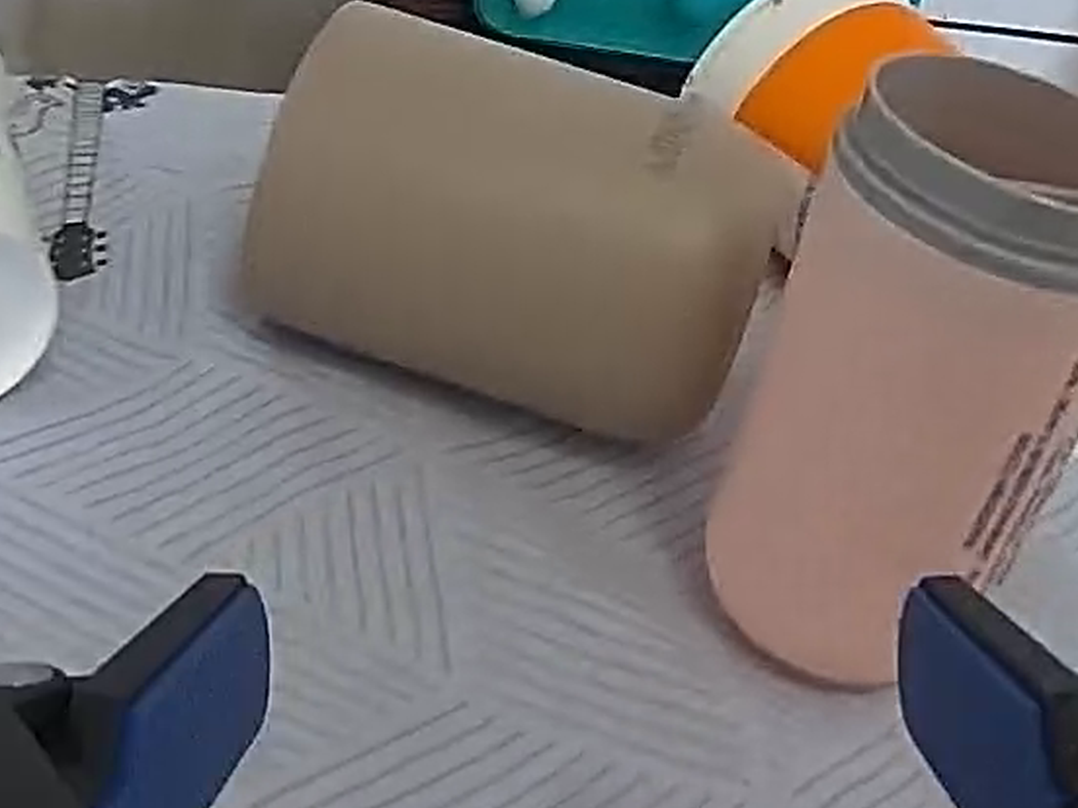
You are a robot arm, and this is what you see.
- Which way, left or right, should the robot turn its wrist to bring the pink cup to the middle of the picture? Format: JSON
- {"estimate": "right"}
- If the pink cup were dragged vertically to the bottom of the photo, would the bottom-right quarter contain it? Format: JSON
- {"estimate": "yes"}
